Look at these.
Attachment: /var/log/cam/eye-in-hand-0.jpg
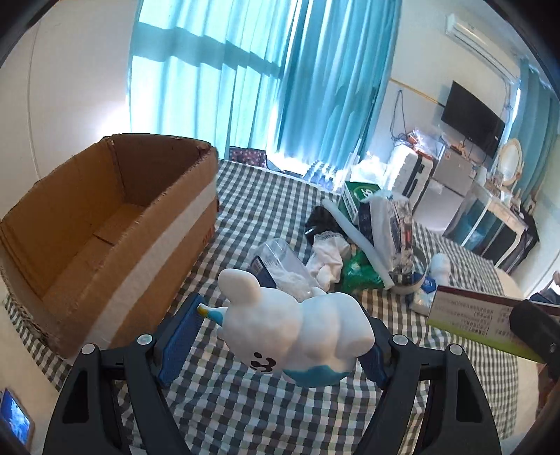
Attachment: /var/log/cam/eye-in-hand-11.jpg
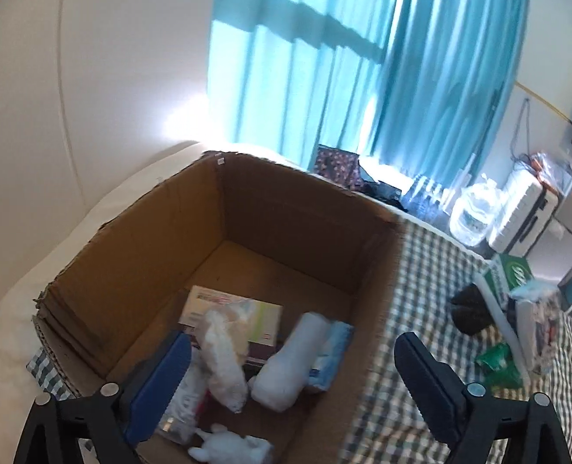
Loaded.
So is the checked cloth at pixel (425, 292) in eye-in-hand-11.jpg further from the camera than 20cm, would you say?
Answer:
Yes.
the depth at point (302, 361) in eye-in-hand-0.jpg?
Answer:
~7.3cm.
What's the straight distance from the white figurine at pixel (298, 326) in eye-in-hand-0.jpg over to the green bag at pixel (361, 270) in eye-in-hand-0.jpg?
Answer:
~22.3cm.
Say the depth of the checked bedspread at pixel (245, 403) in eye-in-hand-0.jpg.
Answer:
~16.9cm.
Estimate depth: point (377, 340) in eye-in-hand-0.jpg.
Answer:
~7.2cm.
